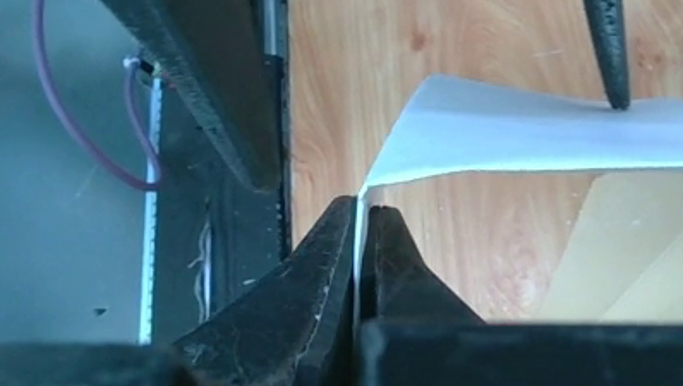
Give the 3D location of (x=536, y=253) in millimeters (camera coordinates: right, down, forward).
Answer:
(125, 38, 466)

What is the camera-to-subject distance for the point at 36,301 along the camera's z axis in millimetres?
663

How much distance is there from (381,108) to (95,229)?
27.9 cm

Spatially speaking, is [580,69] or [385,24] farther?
[385,24]

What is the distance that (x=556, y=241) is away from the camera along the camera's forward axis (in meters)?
0.462

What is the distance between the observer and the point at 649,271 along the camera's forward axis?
429mm

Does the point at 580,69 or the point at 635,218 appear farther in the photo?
the point at 580,69

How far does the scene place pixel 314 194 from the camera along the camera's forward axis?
56.2 cm

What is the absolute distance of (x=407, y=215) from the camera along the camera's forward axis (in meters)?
0.519

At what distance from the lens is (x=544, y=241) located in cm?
46.5

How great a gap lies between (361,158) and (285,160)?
68 mm

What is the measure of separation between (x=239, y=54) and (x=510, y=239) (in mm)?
327

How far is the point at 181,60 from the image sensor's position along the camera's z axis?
16.5 cm

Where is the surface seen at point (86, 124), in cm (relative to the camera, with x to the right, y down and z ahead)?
(-23.7, -6.6, 70.5)

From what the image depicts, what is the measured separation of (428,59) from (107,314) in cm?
33.0

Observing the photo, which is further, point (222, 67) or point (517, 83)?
point (517, 83)

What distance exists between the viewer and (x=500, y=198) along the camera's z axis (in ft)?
1.607

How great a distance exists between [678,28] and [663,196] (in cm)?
11.6

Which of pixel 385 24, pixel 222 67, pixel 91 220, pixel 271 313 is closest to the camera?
pixel 271 313

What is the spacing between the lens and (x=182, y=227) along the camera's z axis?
0.609m

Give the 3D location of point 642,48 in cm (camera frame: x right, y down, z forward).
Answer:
(20.1, -9.6, 47.0)

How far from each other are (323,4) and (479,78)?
0.166 m

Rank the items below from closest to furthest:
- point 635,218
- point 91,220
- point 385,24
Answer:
1. point 635,218
2. point 385,24
3. point 91,220
